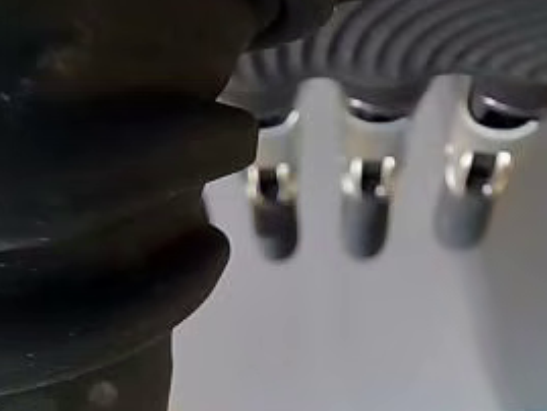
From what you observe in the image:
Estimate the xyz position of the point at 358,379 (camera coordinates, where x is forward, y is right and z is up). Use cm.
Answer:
(76.2, 11.1, -22.3)

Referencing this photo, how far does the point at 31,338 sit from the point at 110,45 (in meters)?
0.027

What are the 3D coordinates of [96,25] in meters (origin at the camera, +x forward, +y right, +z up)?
(0.054, -0.014, 0.014)

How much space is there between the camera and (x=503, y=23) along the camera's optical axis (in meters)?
0.094

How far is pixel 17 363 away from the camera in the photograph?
0.055 meters

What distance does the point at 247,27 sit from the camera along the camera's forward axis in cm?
6.7

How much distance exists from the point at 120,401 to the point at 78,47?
1.47 inches

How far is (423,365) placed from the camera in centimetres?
73.2

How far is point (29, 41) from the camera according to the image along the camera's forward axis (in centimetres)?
5.0

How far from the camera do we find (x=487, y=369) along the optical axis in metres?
0.698

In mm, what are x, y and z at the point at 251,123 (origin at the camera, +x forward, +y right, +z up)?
(71, -2, 9)

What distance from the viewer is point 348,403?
0.755 metres

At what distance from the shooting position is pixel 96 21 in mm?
53

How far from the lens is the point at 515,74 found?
0.340 ft
